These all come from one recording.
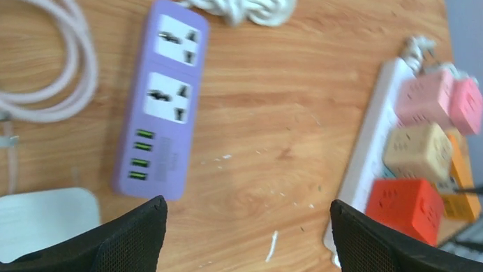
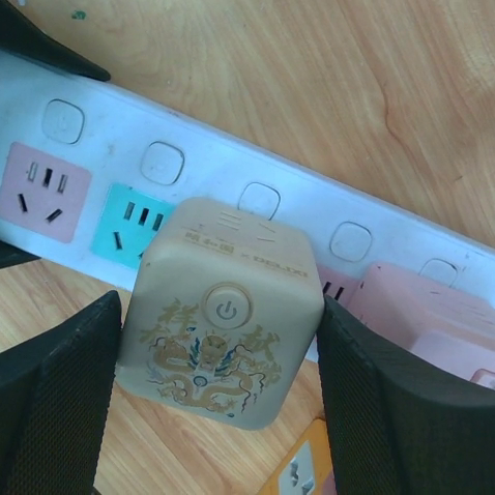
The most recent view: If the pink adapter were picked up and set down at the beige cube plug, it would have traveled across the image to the left.
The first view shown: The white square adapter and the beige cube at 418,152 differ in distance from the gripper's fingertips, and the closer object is the white square adapter.
